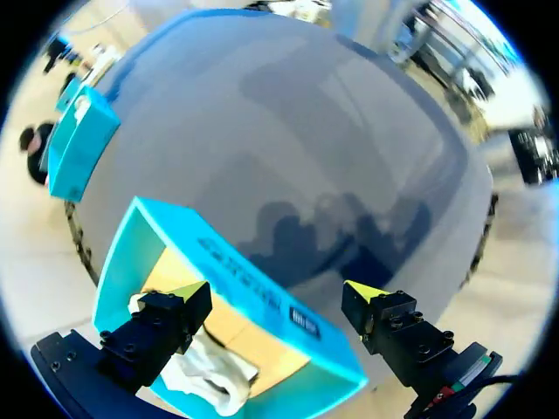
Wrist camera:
For the spot at pixel (435,216) and the spot at pixel (224,93), which is farther from the camera?
Answer:
That's the spot at pixel (224,93).
I want the one farther from the camera, the spot at pixel (381,213) or the spot at pixel (327,336).
Answer:
Probably the spot at pixel (381,213).
Tell me: the spot at pixel (220,105) or the spot at pixel (363,319), which is nearer the camera?
Answer:
The spot at pixel (363,319), I think.
